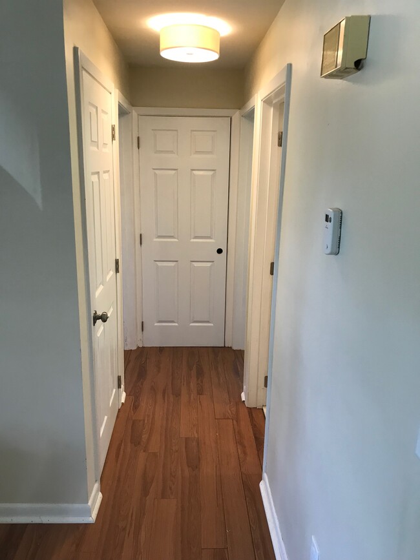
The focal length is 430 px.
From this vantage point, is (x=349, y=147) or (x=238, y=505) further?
(x=238, y=505)

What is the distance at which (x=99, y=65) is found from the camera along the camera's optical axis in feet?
7.16

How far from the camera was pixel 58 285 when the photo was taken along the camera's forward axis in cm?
176

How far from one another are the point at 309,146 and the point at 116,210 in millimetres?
1557

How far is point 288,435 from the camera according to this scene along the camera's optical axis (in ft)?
5.69

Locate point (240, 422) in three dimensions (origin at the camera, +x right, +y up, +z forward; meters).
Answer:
(0.20, -0.94, 2.82)

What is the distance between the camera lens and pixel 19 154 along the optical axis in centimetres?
165

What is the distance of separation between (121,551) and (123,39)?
2.76 meters

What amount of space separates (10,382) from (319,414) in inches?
51.7

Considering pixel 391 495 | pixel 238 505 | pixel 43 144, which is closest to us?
pixel 391 495

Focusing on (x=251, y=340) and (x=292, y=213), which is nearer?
(x=292, y=213)

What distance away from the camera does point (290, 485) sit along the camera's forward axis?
169cm

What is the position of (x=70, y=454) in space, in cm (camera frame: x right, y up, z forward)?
(-63, -79, 194)

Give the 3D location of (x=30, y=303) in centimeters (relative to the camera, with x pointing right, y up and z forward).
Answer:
(-75, -10, 178)

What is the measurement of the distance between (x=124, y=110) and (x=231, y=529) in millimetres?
2789

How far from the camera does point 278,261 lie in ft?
6.58

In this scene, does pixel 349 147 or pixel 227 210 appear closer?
pixel 349 147

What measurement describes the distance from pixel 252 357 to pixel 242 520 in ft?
3.42

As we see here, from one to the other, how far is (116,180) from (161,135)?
985 millimetres

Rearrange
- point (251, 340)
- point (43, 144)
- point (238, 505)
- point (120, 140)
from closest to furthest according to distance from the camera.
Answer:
point (43, 144) < point (238, 505) < point (251, 340) < point (120, 140)

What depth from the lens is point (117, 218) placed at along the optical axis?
276cm

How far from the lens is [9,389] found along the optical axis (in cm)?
186

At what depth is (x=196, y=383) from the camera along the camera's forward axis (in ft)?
10.9
